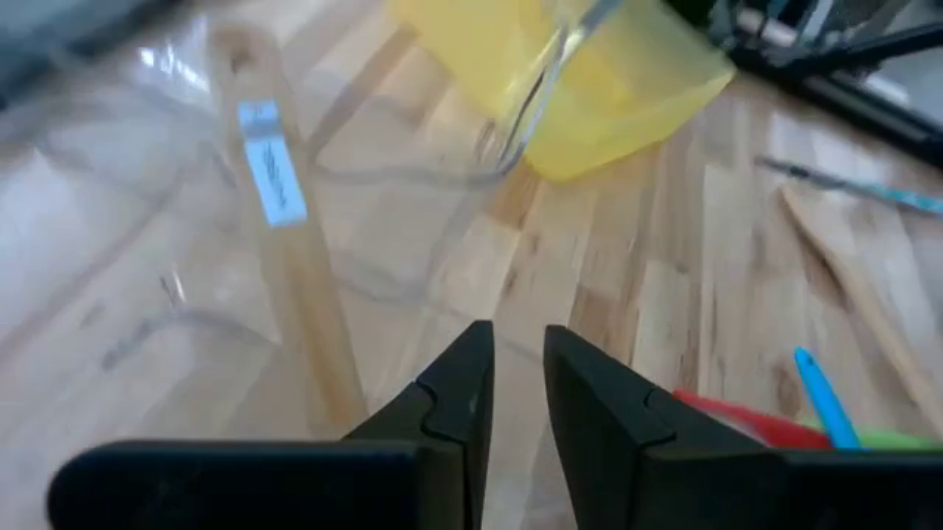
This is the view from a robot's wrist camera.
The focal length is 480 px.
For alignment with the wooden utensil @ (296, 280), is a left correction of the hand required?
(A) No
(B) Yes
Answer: B
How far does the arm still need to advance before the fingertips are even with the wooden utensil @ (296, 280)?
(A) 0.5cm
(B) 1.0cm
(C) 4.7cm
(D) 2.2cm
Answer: C
